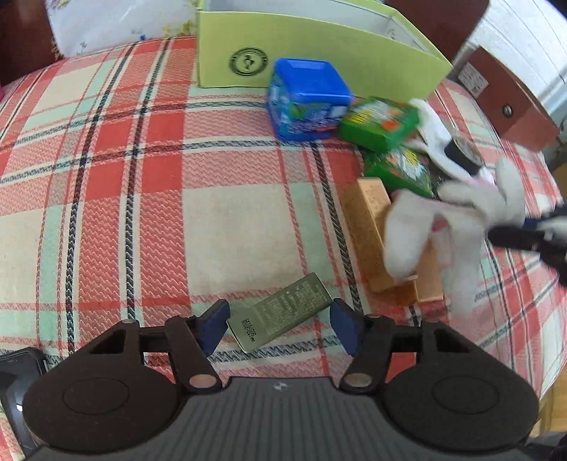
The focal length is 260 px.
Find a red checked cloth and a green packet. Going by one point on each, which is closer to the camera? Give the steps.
Red checked cloth: pixel (152, 197), depth ≈ 17.5 cm
Green packet: pixel (282, 311), depth ≈ 13.7 cm
Depths: 13.7 < 17.5
Answer: green packet
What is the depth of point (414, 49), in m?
0.189
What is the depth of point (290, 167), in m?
0.207
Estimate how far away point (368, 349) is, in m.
0.078
